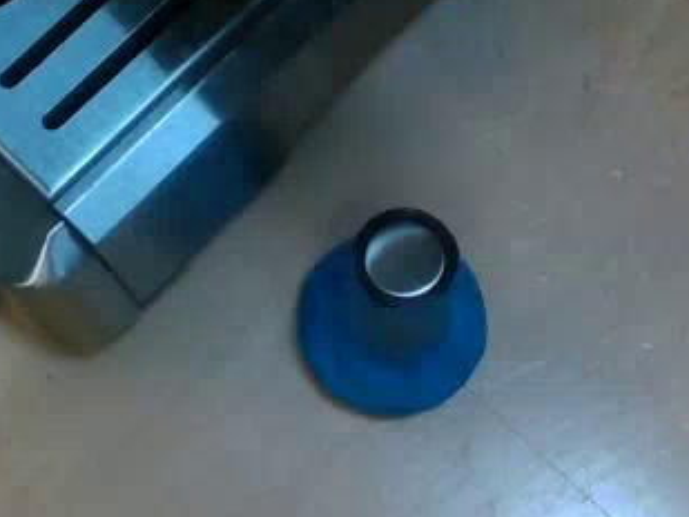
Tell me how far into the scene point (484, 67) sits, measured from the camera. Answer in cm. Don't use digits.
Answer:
thirty-nine centimetres
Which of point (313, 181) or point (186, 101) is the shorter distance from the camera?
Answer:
point (186, 101)
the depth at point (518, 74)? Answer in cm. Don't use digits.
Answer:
thirty-nine centimetres
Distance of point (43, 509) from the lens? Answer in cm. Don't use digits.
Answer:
thirty-six centimetres
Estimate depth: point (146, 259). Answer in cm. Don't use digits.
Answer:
thirty-four centimetres
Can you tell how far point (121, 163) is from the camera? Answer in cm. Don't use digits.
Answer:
thirty-three centimetres
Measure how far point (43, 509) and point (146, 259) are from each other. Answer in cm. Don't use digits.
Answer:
eight centimetres
